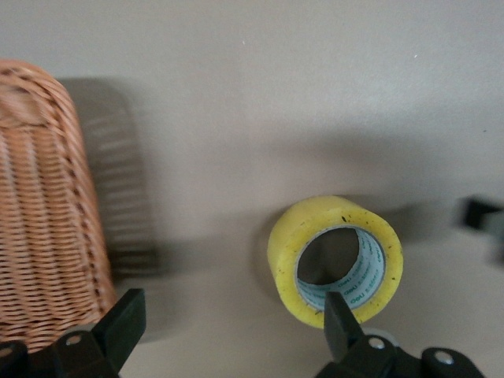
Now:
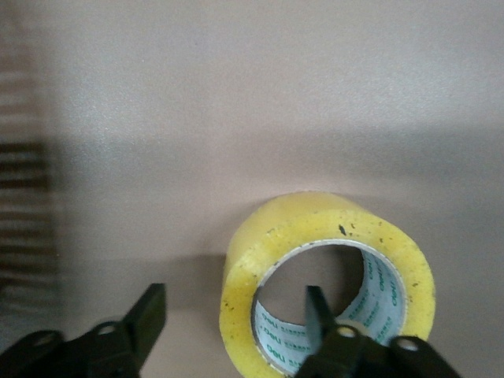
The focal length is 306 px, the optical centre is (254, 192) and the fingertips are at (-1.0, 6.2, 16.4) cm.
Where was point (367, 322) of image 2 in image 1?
[364, 275]
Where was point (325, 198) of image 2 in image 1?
[330, 199]
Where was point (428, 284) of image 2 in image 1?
[397, 246]
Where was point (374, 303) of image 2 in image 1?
[367, 263]
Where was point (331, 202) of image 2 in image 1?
[335, 202]
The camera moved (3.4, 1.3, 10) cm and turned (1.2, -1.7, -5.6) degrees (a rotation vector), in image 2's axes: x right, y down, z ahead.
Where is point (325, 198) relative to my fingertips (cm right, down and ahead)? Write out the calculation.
In image 1: (330, 199)
Lens distortion: small, but the point shifts too little to triangulate reliably
Depth ~ 16.8 cm
Right of the camera = (x - centre x) * depth / focal length = (325 - 254) * 16.8 / 306 = 3.9 cm
Down from the camera = (y - centre y) * depth / focal length = (198 - 192) * 16.8 / 306 = 0.3 cm
Offset = (right, down, depth) - fingertips = (3.9, 0.3, 16.8) - (-1.0, 6.2, 16.4) = (4.9, -5.9, 0.4) cm
Would the fingertips close on that exact spot? no
